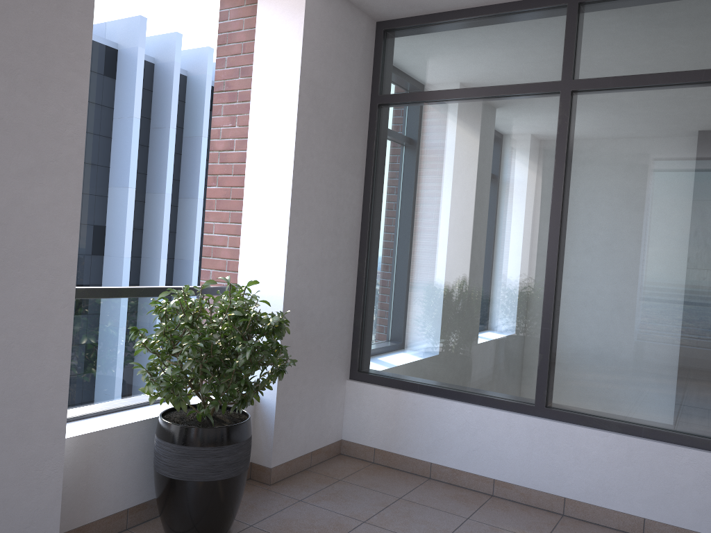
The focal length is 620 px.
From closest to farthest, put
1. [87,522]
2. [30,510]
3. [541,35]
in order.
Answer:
1. [30,510]
2. [87,522]
3. [541,35]

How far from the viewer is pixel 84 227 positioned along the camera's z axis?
193 ft

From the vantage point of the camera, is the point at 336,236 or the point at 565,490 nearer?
the point at 565,490

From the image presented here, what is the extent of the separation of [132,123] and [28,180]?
2439 inches

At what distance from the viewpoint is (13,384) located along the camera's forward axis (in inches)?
85.5

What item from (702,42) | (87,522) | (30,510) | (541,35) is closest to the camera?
(30,510)

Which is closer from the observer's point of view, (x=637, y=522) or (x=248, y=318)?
(x=248, y=318)

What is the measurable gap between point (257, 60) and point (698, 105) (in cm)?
240

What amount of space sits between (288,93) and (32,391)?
6.75ft

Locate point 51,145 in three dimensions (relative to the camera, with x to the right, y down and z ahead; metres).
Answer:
(-1.10, -0.44, 2.22)

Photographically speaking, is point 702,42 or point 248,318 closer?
point 248,318

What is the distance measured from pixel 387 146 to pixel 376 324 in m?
1.18

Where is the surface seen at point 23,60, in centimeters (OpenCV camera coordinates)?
(-114, -71, 212)

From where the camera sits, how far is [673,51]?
3209mm

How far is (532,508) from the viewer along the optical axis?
11.3 ft

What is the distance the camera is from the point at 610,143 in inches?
132

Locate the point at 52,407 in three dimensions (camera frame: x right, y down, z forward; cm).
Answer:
(-113, 53, 231)

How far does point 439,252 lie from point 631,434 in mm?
1484

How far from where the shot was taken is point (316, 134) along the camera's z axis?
11.9 feet

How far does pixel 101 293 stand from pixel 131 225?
199 feet

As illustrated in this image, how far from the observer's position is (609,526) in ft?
10.7

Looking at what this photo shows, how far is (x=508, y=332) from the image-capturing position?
3624mm

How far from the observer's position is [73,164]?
90.7 inches
